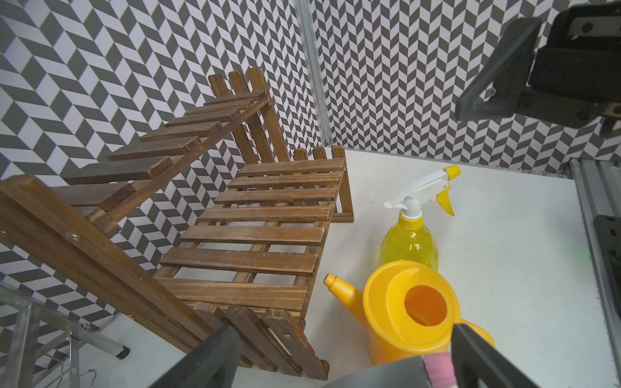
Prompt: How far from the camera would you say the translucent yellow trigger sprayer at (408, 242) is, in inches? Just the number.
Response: 11.8

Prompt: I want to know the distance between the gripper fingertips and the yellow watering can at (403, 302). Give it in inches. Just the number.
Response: 6.3

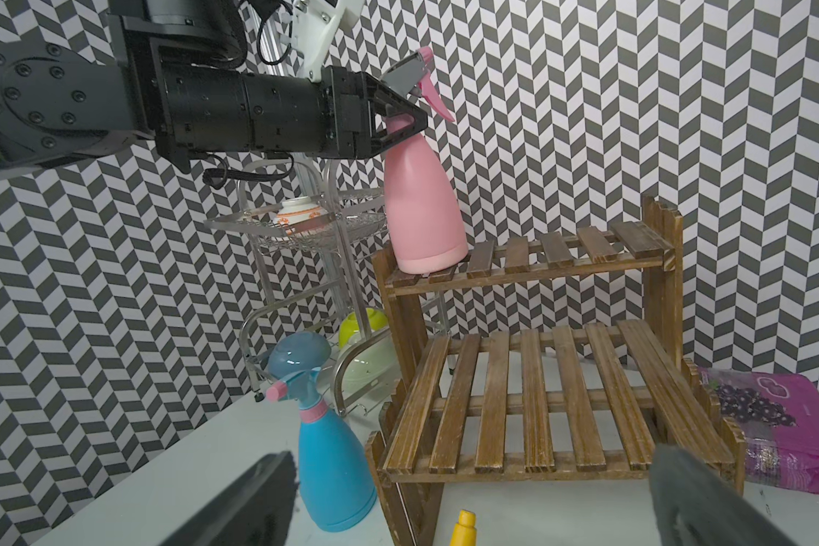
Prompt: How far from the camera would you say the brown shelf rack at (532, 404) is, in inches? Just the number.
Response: 13.9

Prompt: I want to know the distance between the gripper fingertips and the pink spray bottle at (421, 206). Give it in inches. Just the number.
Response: 11.6

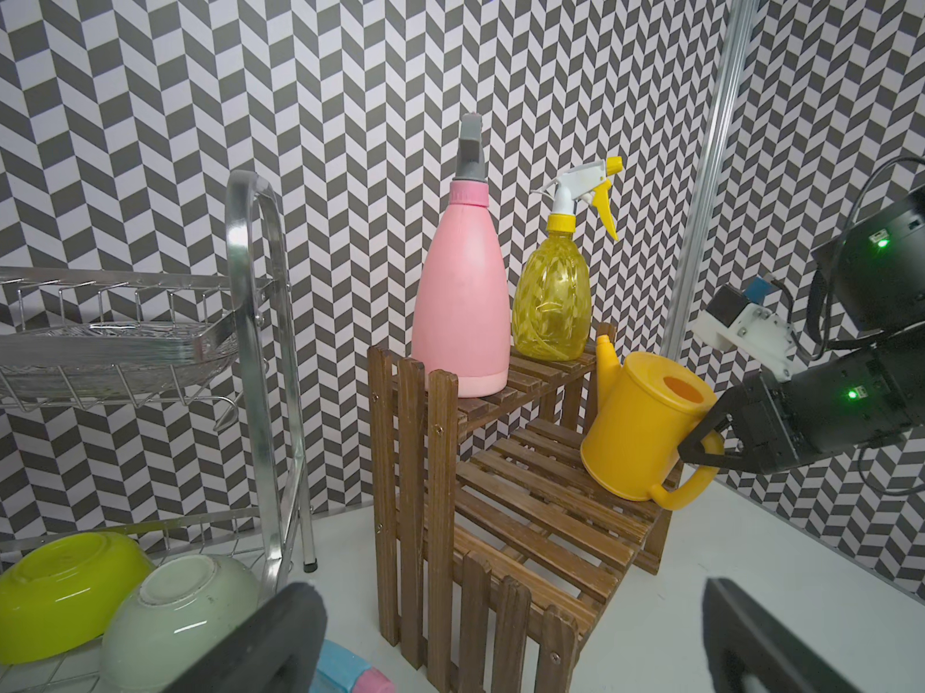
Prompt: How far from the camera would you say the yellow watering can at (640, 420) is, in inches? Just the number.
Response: 14.2

